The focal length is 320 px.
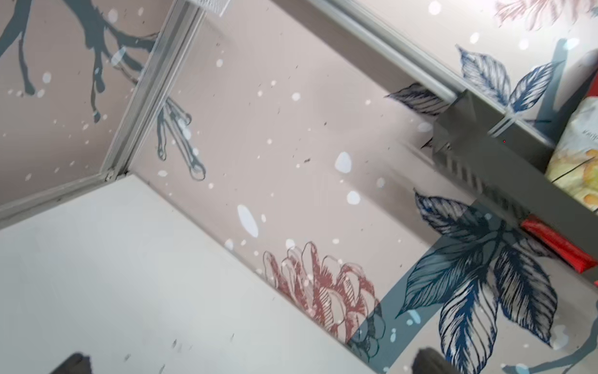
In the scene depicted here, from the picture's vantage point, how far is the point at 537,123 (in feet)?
1.767

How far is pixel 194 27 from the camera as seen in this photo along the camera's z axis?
0.533m

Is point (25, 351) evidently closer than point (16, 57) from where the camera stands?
Yes

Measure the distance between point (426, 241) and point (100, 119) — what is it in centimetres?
59.2

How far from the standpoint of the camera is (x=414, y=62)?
490 mm

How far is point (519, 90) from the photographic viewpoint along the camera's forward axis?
53.0 cm

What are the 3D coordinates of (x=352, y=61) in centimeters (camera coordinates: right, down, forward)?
(8.2, -19.1, 54.2)

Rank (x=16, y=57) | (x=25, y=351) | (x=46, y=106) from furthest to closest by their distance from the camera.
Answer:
1. (x=46, y=106)
2. (x=16, y=57)
3. (x=25, y=351)

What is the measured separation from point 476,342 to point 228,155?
1.794 ft

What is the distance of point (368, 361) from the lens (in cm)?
65.6

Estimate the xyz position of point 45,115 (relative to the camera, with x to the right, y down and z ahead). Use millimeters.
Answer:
(-337, -90, 383)

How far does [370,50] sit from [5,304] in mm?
567

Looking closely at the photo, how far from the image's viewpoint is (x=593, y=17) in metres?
0.500

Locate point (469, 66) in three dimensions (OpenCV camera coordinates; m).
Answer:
(0.247, -0.169, 0.526)

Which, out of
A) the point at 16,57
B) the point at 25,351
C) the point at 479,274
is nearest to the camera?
the point at 25,351

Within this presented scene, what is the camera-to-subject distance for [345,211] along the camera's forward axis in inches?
23.88

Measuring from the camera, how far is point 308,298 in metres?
0.644

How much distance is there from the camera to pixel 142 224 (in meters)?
0.493

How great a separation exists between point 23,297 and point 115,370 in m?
0.119

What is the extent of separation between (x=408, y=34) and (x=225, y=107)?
31.3 centimetres

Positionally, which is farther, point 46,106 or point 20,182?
point 20,182

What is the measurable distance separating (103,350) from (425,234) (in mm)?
515
